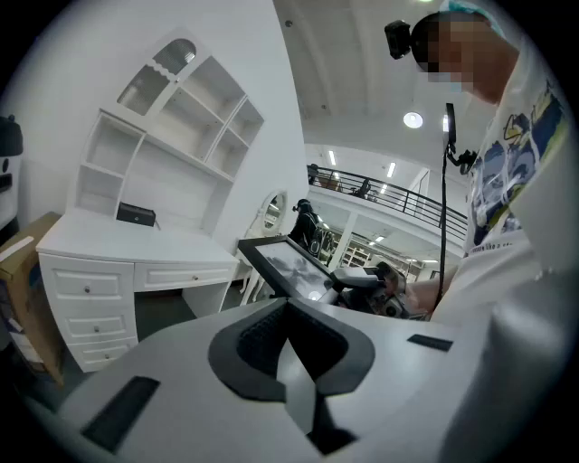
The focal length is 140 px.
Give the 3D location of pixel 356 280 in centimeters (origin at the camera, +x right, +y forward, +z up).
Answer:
(10.9, 20.0, -8.1)

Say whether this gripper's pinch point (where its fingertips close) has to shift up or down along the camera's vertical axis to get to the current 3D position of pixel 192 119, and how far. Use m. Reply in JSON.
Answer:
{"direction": "up", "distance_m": 0.836}

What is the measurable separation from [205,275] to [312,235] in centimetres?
117.7

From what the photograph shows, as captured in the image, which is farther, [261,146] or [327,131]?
[327,131]

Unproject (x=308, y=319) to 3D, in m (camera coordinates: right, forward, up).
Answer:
(0.013, 0.080, -0.059)

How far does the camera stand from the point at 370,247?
16.339 feet

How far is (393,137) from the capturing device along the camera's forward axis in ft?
11.209

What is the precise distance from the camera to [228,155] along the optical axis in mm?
1041

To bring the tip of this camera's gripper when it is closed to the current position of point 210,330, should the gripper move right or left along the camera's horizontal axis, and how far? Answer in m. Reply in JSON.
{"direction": "left", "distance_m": 0.050}

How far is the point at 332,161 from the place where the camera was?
16.937 feet

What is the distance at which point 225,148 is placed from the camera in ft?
3.229

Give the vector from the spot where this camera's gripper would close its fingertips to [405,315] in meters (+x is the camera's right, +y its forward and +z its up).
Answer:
(0.177, 0.046, -0.081)

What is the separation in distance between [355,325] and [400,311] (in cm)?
18.8

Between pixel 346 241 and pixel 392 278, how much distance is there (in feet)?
13.476

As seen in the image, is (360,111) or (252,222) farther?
(360,111)

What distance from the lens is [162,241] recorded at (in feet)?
1.820

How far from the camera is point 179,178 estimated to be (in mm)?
798

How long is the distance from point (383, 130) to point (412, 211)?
2.883 metres

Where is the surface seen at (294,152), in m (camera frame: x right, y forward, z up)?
(0.083, 1.876, 1.170)

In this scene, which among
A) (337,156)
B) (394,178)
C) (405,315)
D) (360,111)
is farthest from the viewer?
(337,156)

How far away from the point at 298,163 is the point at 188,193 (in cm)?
169.2

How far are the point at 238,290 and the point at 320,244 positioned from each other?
1398mm

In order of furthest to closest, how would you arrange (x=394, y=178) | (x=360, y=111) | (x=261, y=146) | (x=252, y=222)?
(x=394, y=178)
(x=360, y=111)
(x=252, y=222)
(x=261, y=146)

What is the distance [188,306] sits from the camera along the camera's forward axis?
1.097 meters

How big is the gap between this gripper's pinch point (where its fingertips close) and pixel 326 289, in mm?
103

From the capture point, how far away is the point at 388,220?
3673 millimetres

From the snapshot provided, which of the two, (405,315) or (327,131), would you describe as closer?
(405,315)
